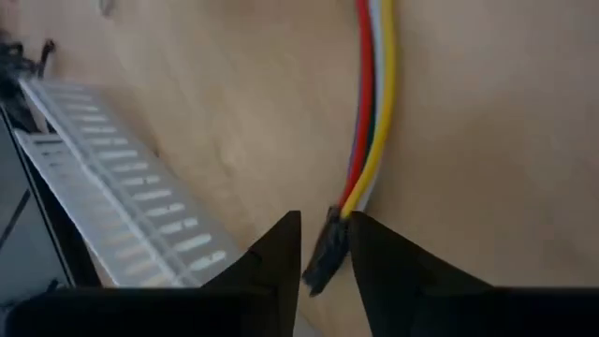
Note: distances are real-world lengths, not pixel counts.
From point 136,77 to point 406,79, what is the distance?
19.2cm

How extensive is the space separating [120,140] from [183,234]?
3.63 inches

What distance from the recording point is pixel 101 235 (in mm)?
192

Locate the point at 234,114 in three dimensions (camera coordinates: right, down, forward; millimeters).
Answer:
(-39, -33, 175)

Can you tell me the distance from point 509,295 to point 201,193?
0.186 meters

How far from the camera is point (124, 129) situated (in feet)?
0.743

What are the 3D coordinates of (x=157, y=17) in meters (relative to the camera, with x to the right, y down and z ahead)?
(-0.095, -0.102, 0.199)

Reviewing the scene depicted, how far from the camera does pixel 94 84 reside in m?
0.251

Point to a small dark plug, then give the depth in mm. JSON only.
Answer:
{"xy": [322, 253], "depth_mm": 142}

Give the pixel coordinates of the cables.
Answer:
[372,103]

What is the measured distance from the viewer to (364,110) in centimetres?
12.8

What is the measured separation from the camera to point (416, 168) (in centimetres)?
12.7

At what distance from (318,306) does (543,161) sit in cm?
12.1

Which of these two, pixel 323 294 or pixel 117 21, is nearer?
pixel 323 294

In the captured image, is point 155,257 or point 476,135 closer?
point 476,135

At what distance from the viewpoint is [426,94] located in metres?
0.121

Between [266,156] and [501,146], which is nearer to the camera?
[501,146]

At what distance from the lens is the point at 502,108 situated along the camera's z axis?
0.109m

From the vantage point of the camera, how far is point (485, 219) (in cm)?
11.6
